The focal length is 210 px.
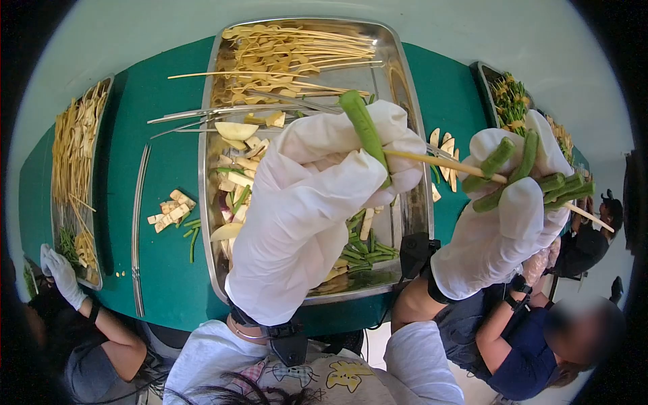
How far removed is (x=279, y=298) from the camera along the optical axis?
4.96 inches

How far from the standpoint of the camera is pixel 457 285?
5.57 inches

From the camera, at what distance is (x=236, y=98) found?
28.6 centimetres

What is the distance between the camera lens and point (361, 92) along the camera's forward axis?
1.068 ft

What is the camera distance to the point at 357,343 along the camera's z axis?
44.8cm

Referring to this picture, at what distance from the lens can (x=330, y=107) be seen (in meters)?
0.290

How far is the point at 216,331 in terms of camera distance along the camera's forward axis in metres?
0.219
